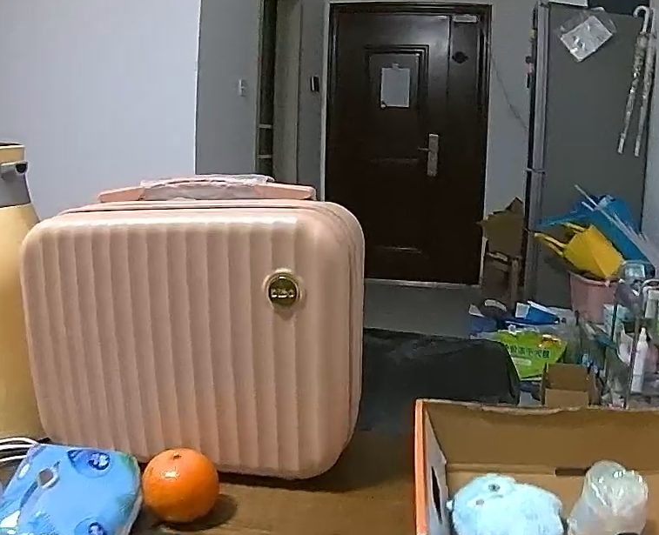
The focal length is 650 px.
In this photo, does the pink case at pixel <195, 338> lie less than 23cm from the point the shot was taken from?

nope

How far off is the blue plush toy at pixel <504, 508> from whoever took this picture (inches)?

That's 17.6in.

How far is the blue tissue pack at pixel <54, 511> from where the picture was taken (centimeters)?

I'd estimate 40.5cm.

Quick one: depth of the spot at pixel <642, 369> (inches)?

Approximately 77.5in.

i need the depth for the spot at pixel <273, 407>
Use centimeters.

The depth is 53.5cm.

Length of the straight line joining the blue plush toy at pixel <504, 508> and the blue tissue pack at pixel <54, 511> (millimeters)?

It's about 329mm.

